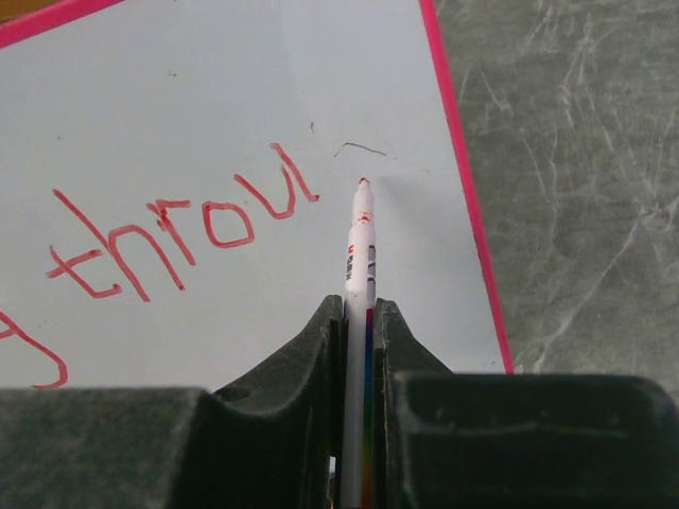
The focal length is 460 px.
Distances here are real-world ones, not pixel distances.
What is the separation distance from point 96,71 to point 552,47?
0.415 metres

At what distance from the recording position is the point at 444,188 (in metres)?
0.216

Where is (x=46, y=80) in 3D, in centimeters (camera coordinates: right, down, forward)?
(-9.9, -5.9, 16.4)

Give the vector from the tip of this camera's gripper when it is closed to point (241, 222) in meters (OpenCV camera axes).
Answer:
(-0.051, -0.032, 0.055)

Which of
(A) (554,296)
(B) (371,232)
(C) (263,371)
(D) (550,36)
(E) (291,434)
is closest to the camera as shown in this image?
(E) (291,434)

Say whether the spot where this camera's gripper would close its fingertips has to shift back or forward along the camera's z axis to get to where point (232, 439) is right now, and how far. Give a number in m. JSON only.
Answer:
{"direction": "back", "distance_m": 0.103}

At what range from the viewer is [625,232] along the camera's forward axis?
36.6 centimetres

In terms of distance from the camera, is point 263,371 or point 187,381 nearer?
point 263,371

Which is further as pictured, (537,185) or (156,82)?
(537,185)

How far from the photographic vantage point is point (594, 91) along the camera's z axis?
1.337 feet

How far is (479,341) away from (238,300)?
0.484 feet

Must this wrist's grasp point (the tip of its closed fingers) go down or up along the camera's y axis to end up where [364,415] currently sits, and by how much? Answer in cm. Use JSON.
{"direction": "down", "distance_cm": 1.9}

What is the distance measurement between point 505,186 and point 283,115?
267mm

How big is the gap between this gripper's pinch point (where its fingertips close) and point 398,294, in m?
0.098

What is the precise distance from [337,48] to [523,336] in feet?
0.891

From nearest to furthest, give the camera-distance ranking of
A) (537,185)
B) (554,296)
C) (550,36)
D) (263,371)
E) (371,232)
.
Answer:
(263,371), (371,232), (554,296), (537,185), (550,36)

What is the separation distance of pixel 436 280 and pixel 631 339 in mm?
209

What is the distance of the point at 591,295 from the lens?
0.355m

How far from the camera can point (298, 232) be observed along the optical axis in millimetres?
212

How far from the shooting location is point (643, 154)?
1.258ft

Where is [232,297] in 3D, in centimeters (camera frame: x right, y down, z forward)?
(-5.0, 2.0, 22.4)

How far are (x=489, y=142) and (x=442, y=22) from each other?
14.2cm

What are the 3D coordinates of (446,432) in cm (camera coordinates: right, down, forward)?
(0.8, 1.3, 3.2)

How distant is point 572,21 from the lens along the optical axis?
43.2 cm

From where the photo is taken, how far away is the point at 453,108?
0.642 ft

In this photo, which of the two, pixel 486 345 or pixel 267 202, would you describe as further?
pixel 486 345

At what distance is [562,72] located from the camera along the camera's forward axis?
41.7 cm
